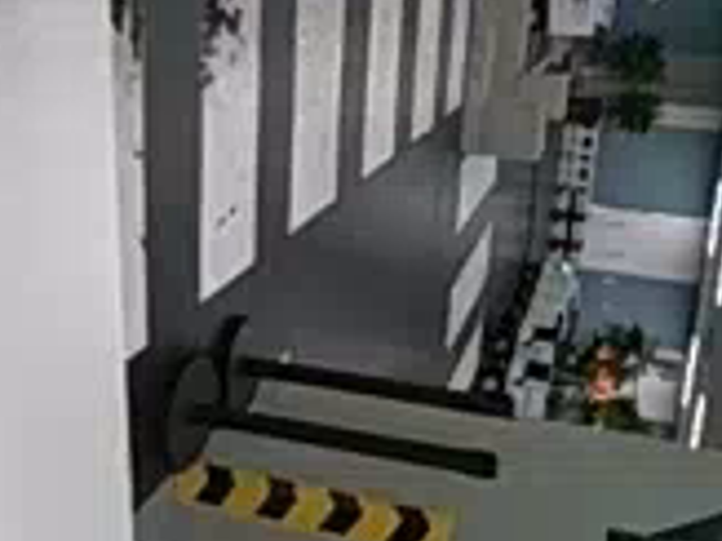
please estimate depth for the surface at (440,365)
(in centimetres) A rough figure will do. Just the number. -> 723
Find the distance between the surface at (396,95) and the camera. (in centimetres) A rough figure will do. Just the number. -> 466
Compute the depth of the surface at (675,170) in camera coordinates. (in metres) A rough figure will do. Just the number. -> 14.32
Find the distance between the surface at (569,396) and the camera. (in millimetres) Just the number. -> 10954
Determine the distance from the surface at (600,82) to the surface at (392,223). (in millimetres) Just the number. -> 10276
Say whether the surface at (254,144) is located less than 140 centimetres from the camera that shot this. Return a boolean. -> false
